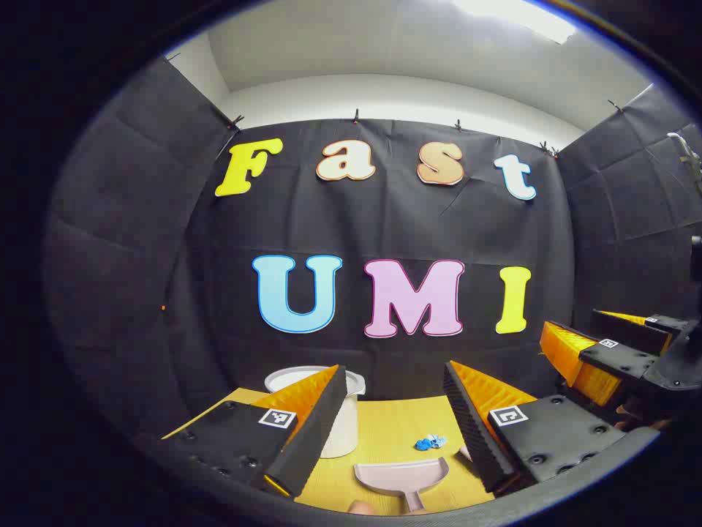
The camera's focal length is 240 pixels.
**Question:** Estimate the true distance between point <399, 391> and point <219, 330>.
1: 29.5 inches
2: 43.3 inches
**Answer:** 1: 29.5 inches

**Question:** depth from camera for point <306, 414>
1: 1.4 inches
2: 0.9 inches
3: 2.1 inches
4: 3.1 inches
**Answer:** 4: 3.1 inches

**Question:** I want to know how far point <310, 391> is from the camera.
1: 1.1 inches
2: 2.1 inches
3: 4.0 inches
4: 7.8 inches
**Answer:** 3: 4.0 inches

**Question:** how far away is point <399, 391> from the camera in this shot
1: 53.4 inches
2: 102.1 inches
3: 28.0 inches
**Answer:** 3: 28.0 inches

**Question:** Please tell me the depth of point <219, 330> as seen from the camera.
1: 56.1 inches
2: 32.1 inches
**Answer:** 2: 32.1 inches

